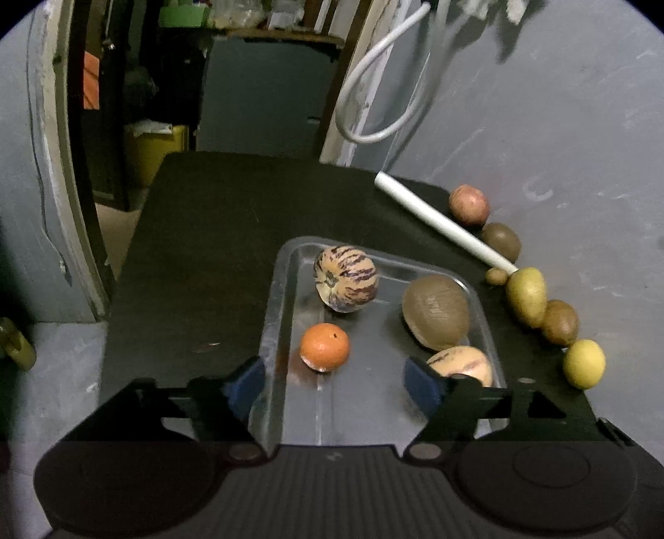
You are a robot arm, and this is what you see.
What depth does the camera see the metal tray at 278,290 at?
23.0 cm
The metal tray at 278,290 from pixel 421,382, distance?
13.8 cm
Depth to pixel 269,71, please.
77.8 cm
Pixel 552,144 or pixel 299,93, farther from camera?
pixel 299,93
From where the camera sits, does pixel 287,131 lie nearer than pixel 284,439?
no
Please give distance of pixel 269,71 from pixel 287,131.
23.3 cm
